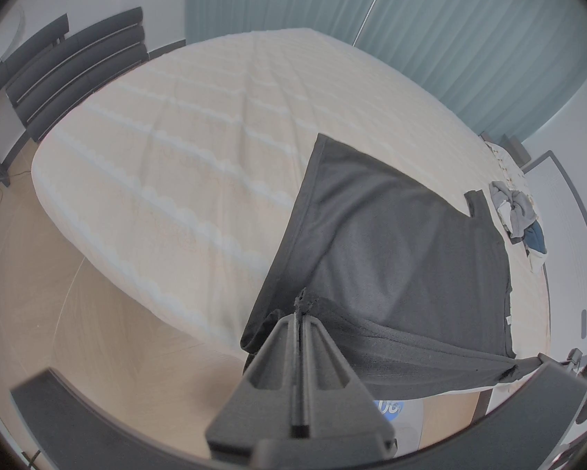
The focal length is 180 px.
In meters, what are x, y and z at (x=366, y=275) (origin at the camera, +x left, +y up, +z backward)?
(-0.078, -0.044, -0.183)

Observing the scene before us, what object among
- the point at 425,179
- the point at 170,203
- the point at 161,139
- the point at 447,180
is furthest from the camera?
the point at 447,180

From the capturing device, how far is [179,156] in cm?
18.6

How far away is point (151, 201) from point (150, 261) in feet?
0.208

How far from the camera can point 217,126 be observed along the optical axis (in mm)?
217

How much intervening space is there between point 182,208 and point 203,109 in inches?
7.03

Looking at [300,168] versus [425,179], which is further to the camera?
[425,179]

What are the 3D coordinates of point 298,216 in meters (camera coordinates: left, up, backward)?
(-0.006, 0.019, -0.192)

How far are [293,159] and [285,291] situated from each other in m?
0.165

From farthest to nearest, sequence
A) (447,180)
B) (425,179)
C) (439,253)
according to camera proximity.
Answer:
(447,180) → (425,179) → (439,253)

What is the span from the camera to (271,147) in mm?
225

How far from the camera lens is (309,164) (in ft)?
0.744

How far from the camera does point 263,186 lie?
0.200m

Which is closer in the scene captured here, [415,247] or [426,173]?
[415,247]

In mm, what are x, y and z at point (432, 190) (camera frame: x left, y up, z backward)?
(-274, 85, -293)

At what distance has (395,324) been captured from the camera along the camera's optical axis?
16.7cm

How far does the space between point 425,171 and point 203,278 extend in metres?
0.426

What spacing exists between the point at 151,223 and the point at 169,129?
0.469 ft

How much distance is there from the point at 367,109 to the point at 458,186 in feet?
0.983

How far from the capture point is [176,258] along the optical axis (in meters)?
0.150

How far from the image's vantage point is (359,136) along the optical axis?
288 millimetres

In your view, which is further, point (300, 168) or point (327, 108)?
point (327, 108)

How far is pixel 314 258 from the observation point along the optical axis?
6.95 inches
